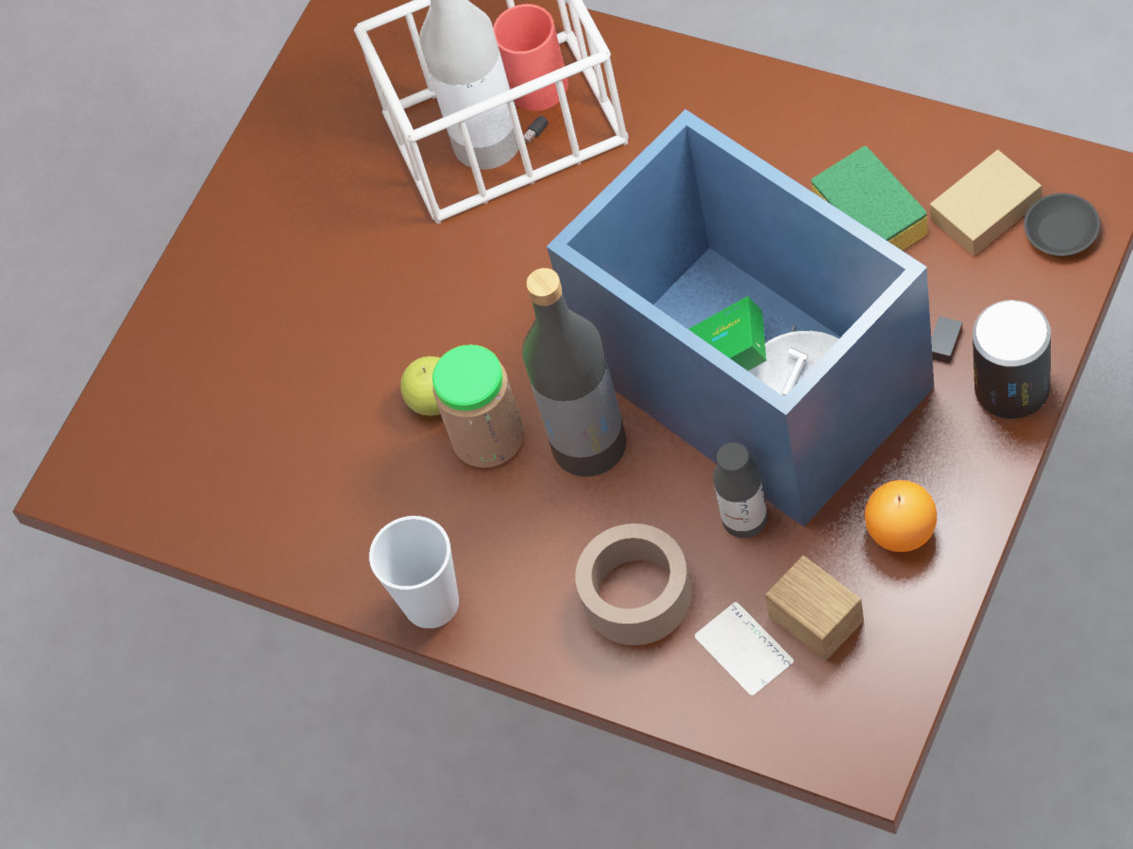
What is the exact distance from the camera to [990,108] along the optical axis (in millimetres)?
3778

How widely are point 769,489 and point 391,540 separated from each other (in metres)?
0.369

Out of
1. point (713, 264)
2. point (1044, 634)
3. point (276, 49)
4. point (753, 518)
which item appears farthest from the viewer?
point (276, 49)

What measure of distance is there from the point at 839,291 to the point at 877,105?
0.309 meters

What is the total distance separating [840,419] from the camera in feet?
8.556

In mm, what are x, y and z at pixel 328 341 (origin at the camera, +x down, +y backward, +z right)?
(-87, -2881, -248)

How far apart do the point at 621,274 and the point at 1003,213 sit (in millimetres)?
395

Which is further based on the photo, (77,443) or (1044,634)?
(1044,634)

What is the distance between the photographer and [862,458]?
2.708m

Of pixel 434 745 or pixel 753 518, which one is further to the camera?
pixel 434 745

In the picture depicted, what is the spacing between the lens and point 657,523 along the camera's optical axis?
106.97 inches

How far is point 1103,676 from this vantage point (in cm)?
334.2

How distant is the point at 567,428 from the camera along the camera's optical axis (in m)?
2.673

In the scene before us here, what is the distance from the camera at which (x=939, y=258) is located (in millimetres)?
2821

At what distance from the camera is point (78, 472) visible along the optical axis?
9.335ft

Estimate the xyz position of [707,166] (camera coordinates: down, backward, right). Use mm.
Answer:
(-253, -2715, 139)

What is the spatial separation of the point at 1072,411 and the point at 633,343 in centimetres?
104.7
